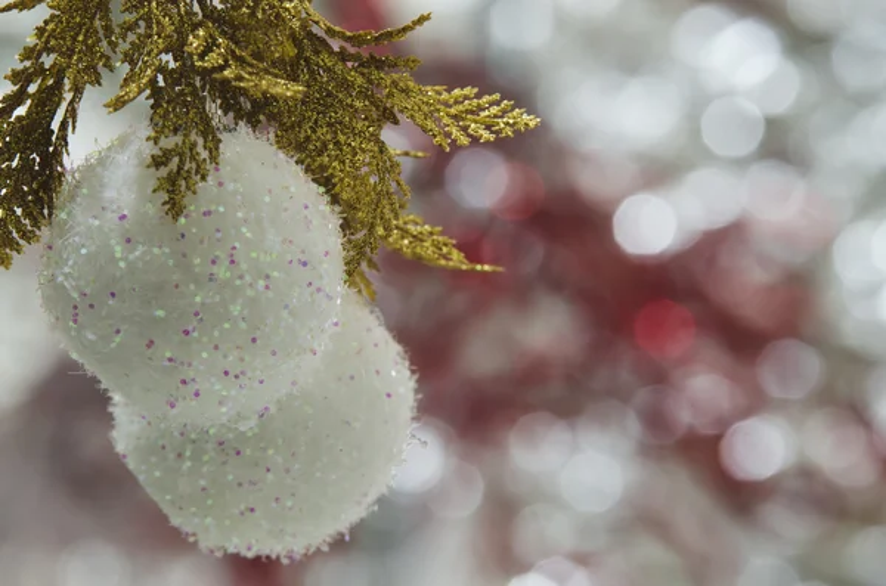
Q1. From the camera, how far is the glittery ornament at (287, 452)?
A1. 6.1 inches

